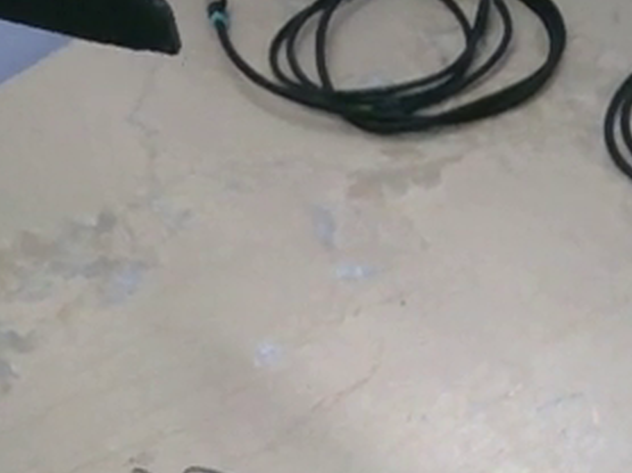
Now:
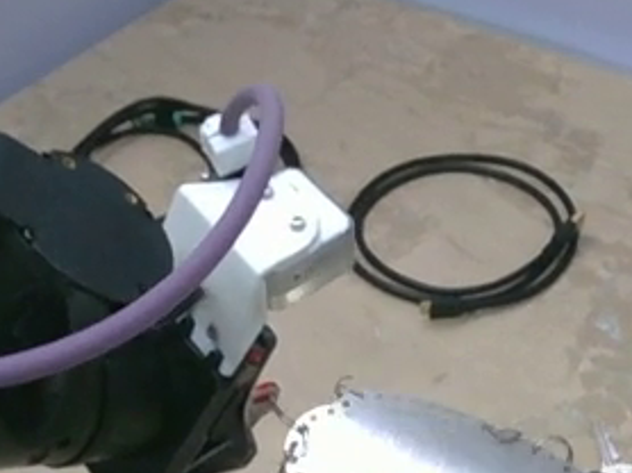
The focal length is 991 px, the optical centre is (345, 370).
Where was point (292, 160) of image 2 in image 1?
[557, 30]
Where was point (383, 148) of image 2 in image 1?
out of view
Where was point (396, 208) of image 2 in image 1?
out of view
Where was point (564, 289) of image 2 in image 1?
out of view
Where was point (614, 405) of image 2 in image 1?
out of view
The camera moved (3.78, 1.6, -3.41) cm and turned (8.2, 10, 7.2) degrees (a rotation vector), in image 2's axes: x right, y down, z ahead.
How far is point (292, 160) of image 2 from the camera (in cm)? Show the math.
Same point in image 1: (557, 30)
Lens distortion: small
Corrected for the turn = (557, 30) rotated by (-8.2, -10, -7.2) degrees = (344, 175)
Parallax in x = 344 − 292 = 52 px
Pixels from centre = 344 − 345 = -1 px
Depth = (focal length × move right − pixels from centre × move ahead) ÷ parallax = (991 × 3.78 − (-1) × (-3.41)) ÷ 52 = (3745.98 − 3.41) ÷ 52 = 3742.57 ÷ 52 = 72.0 cm
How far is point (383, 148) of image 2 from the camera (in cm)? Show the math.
Same point in image 1: out of view, so can't triangulate
Depth ≈ 72.7 cm
